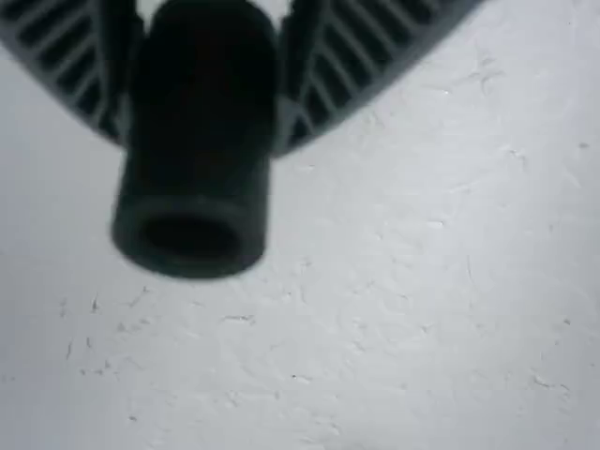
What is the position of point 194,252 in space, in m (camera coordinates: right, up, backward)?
(-0.018, -0.004, -0.066)

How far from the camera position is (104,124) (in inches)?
2.83

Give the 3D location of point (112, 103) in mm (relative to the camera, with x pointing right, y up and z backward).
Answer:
(-32, 20, -69)

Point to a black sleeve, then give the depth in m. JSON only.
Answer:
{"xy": [198, 179], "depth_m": 0.059}

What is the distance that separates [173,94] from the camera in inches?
2.50

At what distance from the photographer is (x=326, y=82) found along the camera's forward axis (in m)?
0.062

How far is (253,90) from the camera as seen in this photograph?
0.067m

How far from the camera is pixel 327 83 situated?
63 millimetres

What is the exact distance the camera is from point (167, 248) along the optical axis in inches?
2.55

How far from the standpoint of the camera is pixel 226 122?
6.3 cm

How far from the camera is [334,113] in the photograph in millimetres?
67
